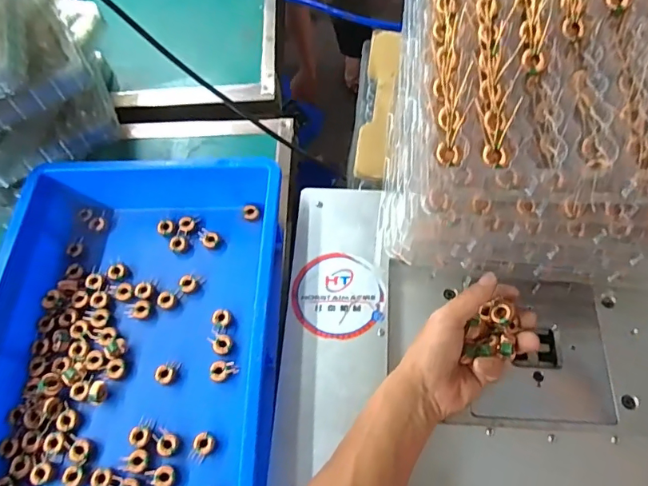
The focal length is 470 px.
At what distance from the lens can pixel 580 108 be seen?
0.402 m

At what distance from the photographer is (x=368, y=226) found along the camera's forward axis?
1.731 ft

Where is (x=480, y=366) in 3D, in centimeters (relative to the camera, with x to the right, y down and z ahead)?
(13.4, 10.6, 39.1)

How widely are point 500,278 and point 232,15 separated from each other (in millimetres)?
639

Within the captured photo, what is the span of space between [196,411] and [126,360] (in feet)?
0.322

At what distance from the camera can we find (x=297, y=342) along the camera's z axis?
18.40 inches

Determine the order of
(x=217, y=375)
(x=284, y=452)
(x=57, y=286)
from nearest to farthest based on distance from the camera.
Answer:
(x=284, y=452)
(x=217, y=375)
(x=57, y=286)

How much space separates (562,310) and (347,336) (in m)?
0.235

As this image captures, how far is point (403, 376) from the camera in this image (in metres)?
0.398

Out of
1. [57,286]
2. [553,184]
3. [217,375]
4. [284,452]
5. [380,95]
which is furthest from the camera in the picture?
[380,95]

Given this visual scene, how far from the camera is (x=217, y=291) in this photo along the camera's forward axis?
54.2 centimetres

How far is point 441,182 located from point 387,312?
157 millimetres

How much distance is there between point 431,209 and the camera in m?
0.397

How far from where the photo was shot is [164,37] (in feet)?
2.559

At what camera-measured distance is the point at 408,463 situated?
38.0 cm

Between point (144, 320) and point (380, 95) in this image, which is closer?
point (144, 320)

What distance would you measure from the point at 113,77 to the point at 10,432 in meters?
0.514

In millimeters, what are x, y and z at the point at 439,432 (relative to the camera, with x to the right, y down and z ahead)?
(107, 174, 417)

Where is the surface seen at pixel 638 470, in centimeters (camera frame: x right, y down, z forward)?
(27.5, 19.9, 39.1)

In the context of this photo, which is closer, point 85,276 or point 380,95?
point 85,276

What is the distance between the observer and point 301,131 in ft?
5.080

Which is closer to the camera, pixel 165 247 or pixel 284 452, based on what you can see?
pixel 284 452

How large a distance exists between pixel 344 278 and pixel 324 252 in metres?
0.039
